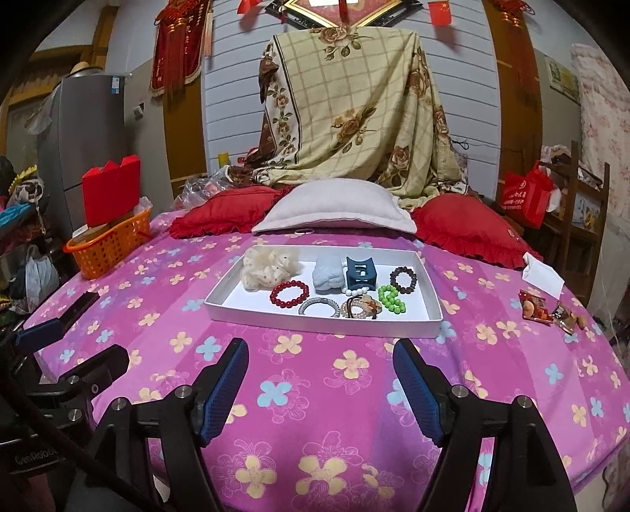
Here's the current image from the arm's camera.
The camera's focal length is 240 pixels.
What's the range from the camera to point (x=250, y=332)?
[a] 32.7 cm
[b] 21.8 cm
[a] 32.7 cm
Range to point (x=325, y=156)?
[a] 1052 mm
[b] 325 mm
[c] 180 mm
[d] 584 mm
[a] 1052 mm
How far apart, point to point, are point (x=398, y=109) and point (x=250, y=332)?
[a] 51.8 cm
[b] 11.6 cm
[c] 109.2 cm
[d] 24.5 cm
[c] 109.2 cm
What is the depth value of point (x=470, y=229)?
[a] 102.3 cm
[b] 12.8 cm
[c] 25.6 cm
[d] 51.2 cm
[d] 51.2 cm
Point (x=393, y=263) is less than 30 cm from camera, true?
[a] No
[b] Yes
[a] No
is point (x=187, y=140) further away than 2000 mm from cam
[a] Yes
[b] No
[b] No
